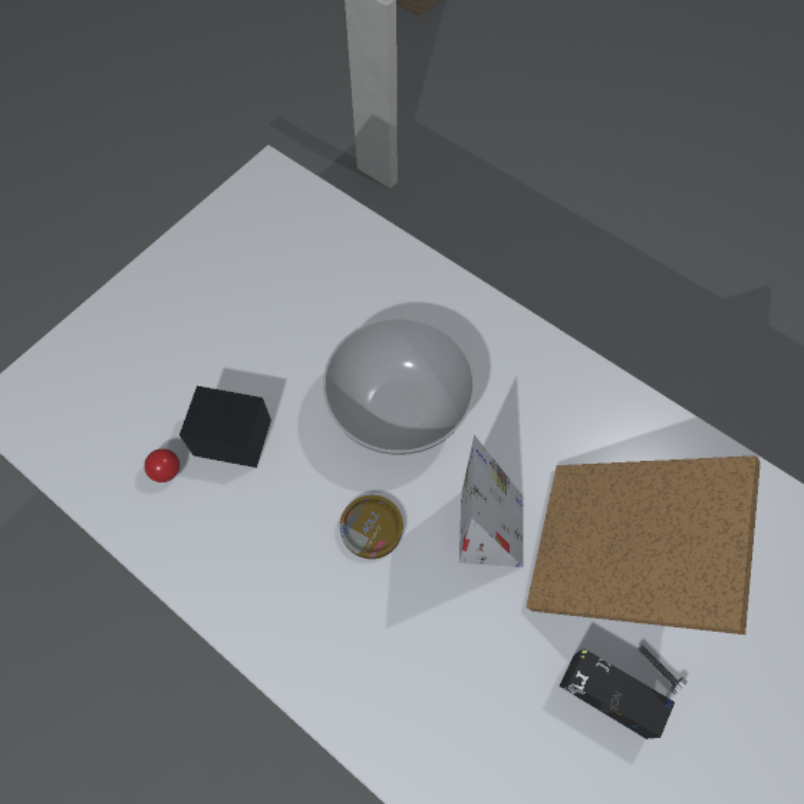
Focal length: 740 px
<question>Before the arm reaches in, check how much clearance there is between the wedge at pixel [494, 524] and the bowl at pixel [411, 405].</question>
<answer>0.045 m</answer>
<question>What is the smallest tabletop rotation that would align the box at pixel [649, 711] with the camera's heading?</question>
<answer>59 degrees</answer>
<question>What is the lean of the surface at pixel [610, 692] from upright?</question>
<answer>90 degrees</answer>
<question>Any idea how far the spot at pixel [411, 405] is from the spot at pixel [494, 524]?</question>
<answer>0.222 m</answer>
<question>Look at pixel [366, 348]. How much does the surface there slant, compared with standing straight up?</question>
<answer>29 degrees</answer>
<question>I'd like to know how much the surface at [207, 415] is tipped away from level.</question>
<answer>0 degrees</answer>
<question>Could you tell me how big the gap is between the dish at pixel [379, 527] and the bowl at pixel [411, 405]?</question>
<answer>0.050 m</answer>
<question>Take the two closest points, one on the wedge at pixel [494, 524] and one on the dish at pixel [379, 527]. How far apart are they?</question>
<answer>0.065 m</answer>
